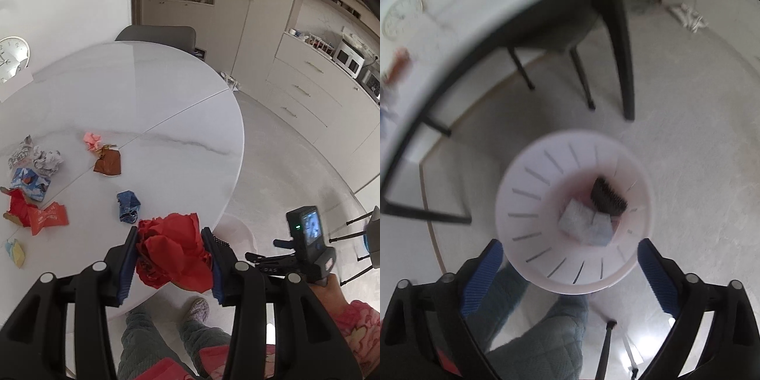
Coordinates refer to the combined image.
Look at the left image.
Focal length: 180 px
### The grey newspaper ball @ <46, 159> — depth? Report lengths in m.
0.246

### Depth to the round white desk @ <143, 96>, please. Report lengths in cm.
42.4

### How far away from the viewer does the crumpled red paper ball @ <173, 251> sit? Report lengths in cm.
9.7

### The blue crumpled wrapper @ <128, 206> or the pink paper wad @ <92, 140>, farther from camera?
pink paper wad

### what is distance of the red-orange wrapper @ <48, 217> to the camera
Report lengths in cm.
22.6

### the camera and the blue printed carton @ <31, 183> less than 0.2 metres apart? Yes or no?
No

